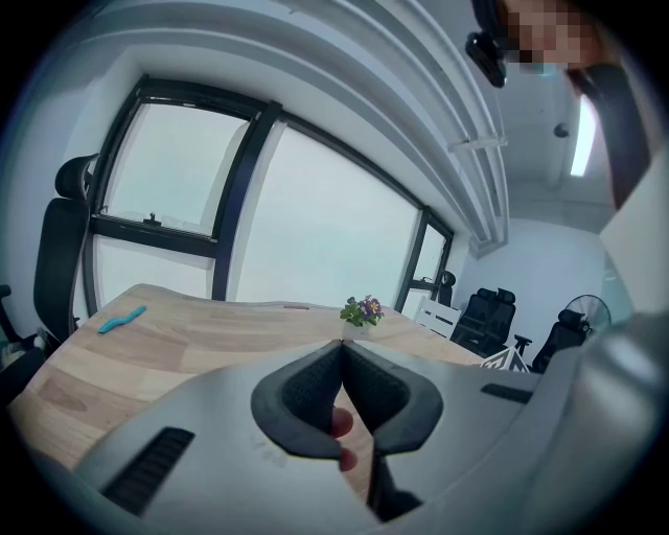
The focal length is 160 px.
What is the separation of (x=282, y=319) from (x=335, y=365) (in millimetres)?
527

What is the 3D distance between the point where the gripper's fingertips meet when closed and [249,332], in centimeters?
43.3

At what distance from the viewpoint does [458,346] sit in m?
0.64

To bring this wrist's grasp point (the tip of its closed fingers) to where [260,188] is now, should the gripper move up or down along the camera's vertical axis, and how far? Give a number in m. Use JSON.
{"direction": "up", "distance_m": 0.500}

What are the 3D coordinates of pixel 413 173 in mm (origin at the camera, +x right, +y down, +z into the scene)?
(589, -711, 1058)

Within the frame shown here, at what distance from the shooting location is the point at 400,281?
1654 millimetres

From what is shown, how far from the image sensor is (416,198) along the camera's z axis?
1444mm

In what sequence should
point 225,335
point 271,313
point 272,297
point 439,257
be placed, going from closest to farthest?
1. point 225,335
2. point 271,313
3. point 272,297
4. point 439,257

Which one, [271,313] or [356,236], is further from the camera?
[356,236]

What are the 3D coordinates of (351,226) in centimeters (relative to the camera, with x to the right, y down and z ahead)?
(10.9, -30.1, 119.4)

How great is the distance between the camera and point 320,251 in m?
1.10

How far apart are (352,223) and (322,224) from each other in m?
0.26

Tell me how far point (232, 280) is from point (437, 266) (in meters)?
2.42

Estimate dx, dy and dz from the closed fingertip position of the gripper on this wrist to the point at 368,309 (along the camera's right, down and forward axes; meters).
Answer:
(0.098, 0.102, 0.417)

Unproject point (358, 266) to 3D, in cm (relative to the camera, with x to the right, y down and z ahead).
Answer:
(17.1, 1.7, 131.4)

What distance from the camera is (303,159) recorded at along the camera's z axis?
35.12 inches

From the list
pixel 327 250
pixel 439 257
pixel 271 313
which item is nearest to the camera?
pixel 271 313

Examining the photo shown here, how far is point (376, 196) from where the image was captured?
49.64 inches

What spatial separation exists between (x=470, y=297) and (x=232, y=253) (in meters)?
3.23

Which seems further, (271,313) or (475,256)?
(475,256)

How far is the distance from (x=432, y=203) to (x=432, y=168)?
0.44m

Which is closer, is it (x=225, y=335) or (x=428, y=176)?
(x=225, y=335)

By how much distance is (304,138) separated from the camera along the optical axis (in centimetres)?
85.2

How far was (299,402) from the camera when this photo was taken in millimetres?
58

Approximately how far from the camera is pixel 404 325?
0.80 meters

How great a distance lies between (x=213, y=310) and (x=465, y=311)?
3082 millimetres

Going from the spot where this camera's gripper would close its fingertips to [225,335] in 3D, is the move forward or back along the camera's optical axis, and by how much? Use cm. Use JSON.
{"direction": "forward", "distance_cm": 24.8}
